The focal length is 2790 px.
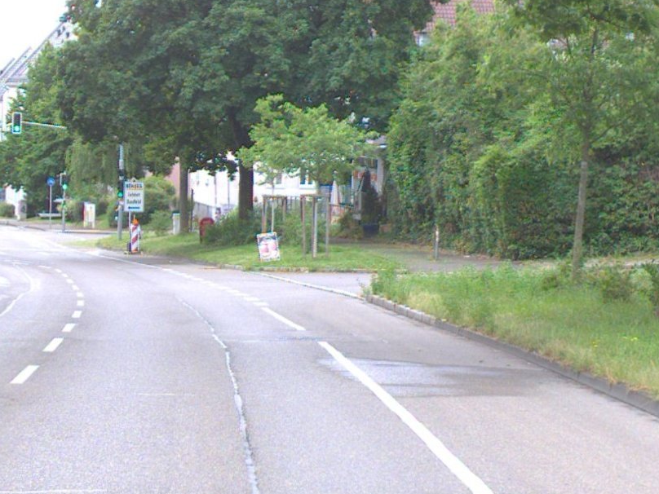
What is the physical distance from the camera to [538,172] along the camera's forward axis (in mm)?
76261

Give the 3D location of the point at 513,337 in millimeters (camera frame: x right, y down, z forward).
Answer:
(2288, 1125, 34835)

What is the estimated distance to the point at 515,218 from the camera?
7878cm

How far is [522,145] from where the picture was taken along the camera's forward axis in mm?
77389

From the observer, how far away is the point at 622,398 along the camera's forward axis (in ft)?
81.7

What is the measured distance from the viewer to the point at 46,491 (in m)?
15.8

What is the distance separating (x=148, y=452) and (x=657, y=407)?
623 centimetres

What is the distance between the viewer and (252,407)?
22831 mm

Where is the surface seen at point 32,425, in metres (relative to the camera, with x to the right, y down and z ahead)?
(-2.18, 1.30, 20.48)

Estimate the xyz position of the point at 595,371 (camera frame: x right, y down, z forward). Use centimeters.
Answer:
(258, 119, 2714)

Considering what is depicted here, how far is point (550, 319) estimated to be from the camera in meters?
35.6

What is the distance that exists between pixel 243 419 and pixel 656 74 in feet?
63.4

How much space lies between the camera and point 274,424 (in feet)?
68.3

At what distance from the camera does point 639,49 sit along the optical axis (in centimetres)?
4019
